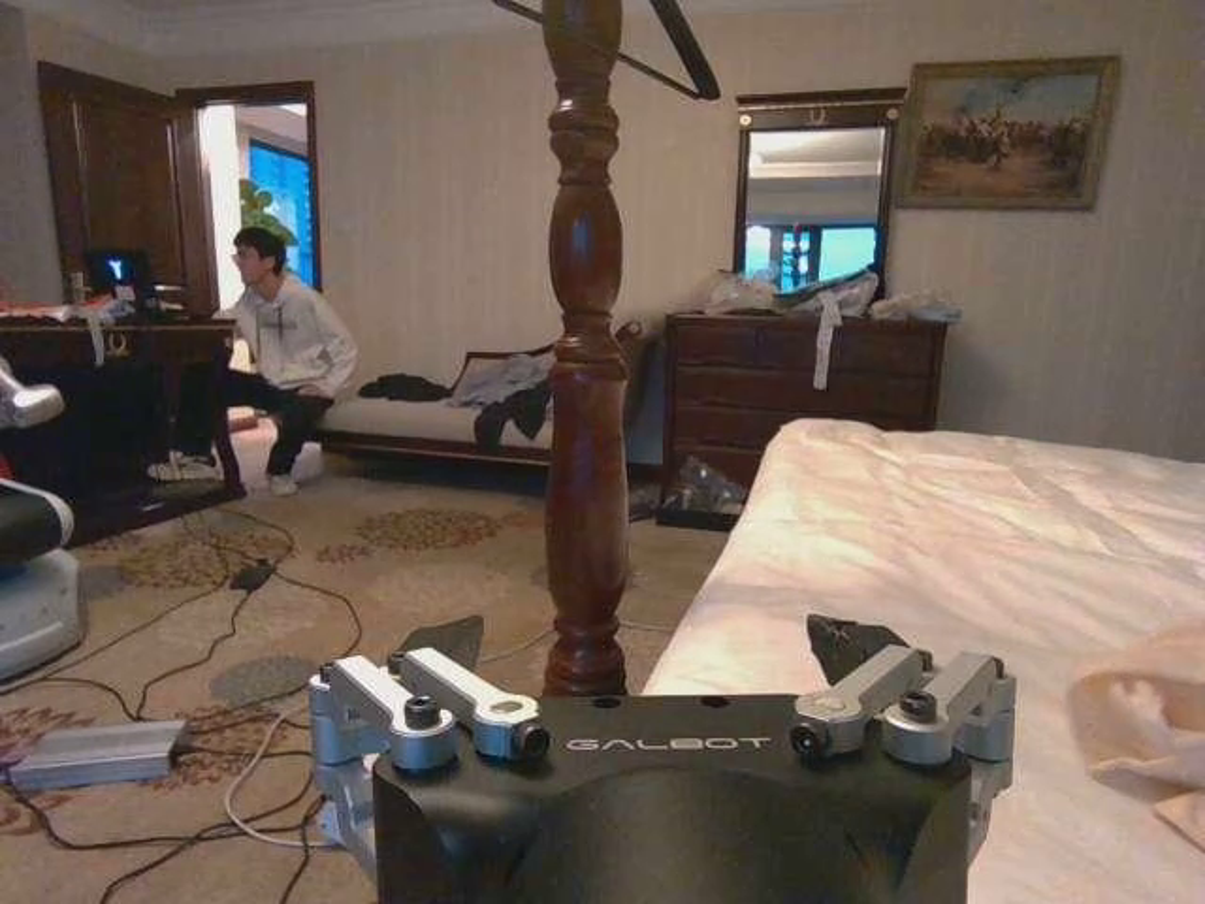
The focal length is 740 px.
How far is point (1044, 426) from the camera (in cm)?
345.3
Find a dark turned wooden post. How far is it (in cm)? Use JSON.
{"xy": [588, 481], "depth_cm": 82.3}
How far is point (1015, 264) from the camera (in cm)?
336.1
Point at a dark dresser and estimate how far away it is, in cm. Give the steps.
Pixel: (739, 368)
Opposite edges: (667, 400), (936, 400)
Size in the image = 936 − 667 = 269 px
True size ≈ 114.7 cm
Depth = focal length × true size ÷ size in the image = 740 × 114.7 ÷ 269 = 315.5 cm
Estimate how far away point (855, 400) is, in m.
3.18
